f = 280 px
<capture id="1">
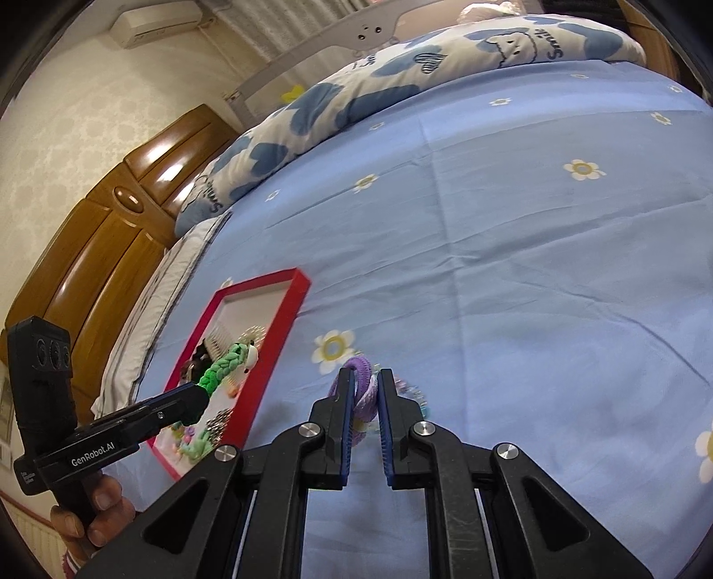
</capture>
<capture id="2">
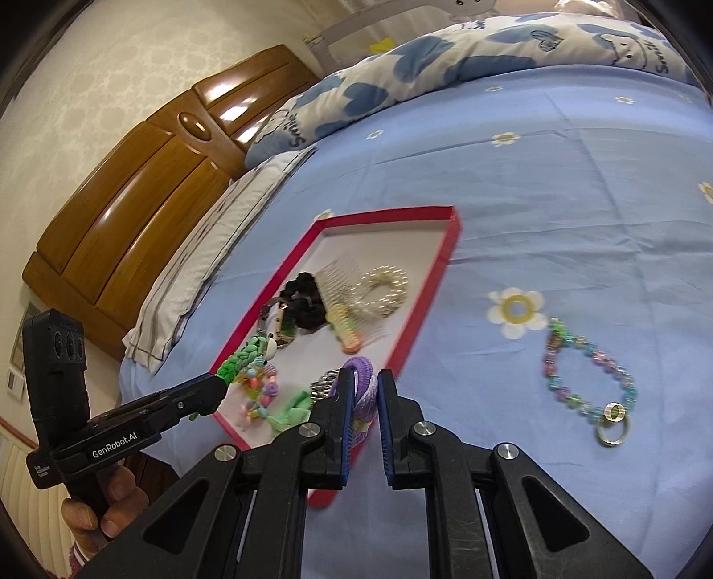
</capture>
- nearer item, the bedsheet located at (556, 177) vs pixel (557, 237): pixel (557, 237)
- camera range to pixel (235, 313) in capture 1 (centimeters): 39.2
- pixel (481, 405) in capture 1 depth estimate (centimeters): 15.2
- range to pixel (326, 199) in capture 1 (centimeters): 46.3
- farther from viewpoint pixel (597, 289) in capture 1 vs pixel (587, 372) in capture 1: pixel (597, 289) in capture 1
